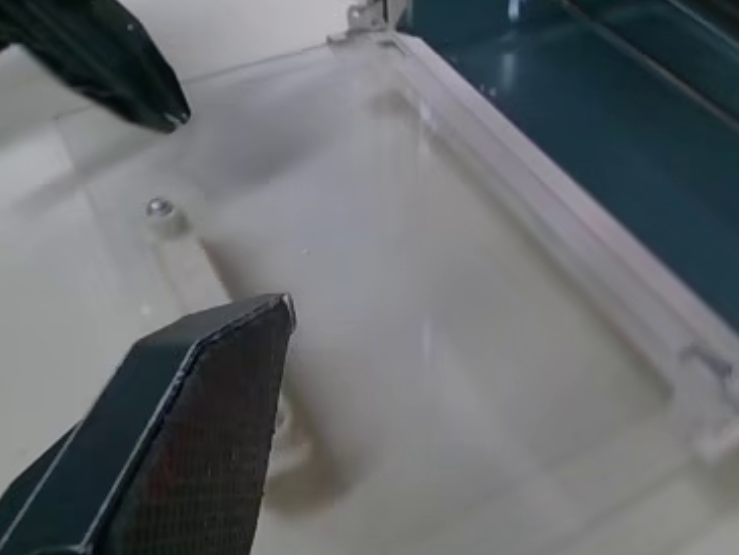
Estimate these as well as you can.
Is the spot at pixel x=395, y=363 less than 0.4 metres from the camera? yes
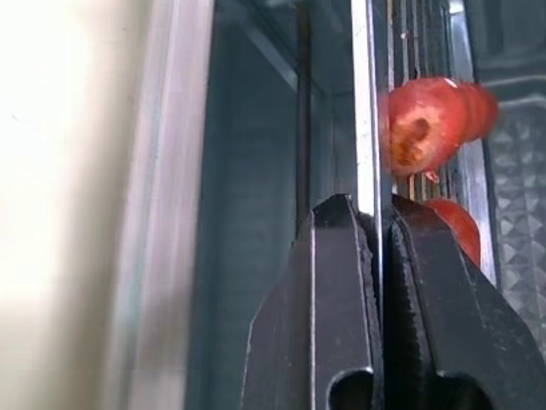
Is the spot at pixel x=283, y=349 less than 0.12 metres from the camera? yes
